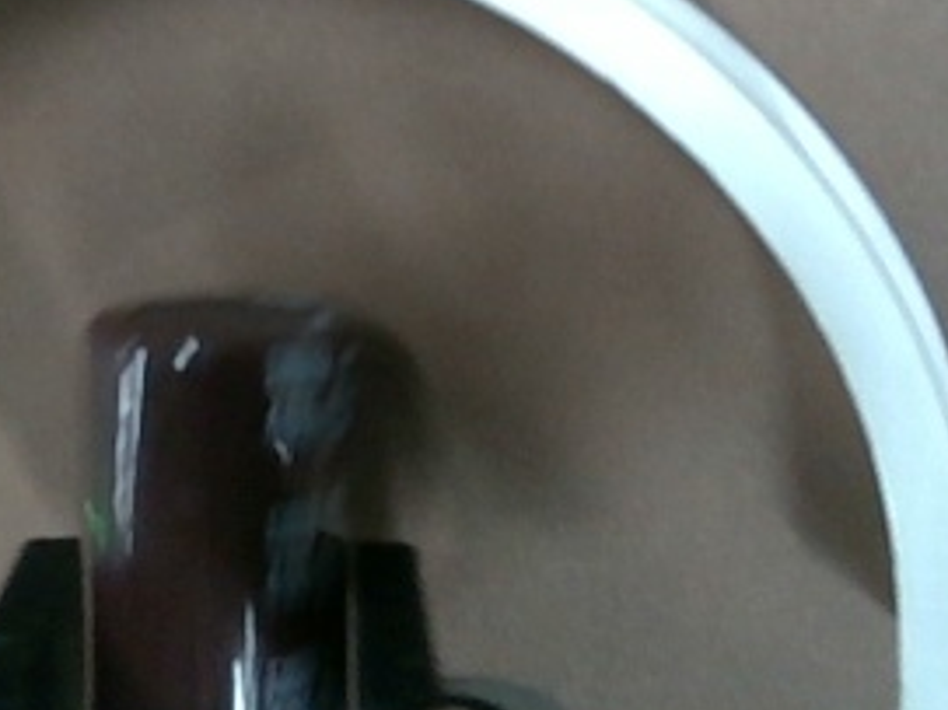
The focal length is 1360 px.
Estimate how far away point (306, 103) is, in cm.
15.8
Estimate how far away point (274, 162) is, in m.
0.161
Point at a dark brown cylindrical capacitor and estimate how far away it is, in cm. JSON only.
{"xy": [229, 400], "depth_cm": 14.2}
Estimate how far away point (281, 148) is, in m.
0.160
